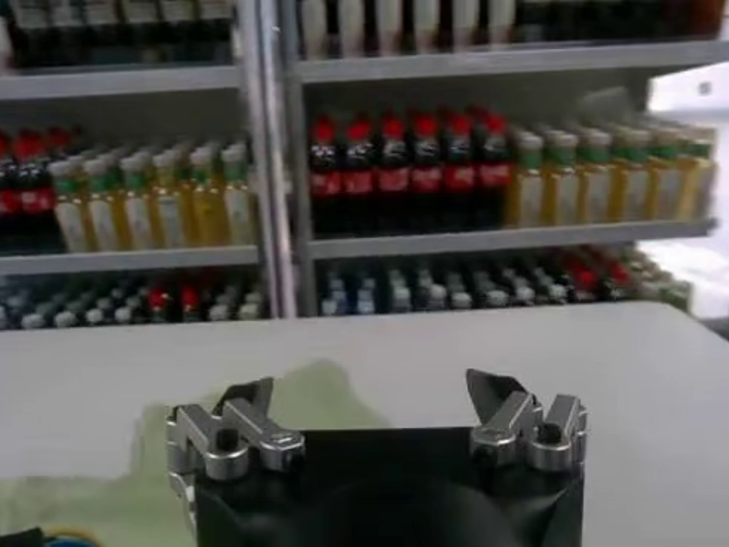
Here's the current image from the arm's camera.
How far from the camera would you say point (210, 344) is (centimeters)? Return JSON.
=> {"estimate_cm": 50.4}
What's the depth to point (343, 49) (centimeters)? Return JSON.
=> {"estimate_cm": 99.2}
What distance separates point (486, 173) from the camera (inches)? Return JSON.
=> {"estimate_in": 41.0}
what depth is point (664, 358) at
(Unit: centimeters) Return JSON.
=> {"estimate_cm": 44.9}
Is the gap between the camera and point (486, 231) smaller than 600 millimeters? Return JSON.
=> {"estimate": false}
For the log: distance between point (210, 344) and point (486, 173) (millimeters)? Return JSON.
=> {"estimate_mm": 735}
